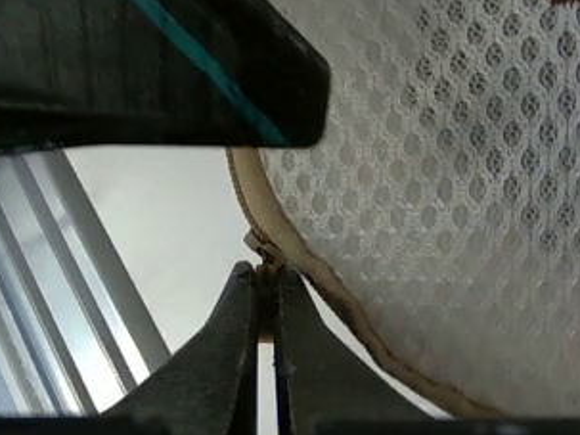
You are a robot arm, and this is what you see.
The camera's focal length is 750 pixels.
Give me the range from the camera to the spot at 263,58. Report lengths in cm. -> 9.0
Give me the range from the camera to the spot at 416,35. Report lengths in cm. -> 13.0
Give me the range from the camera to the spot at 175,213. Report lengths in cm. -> 30.8
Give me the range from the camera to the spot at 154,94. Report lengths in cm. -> 9.2
